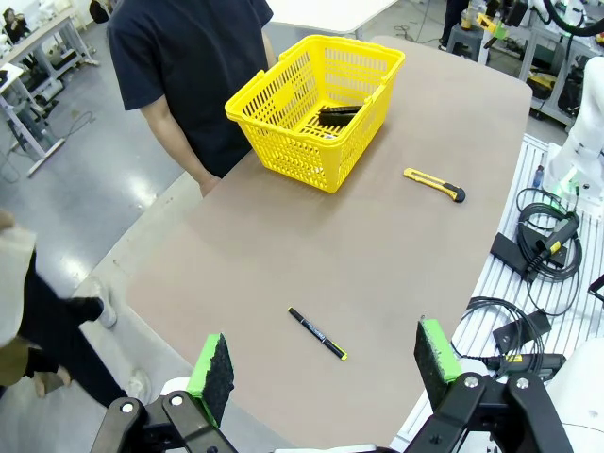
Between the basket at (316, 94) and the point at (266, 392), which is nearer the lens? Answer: It's the point at (266, 392).
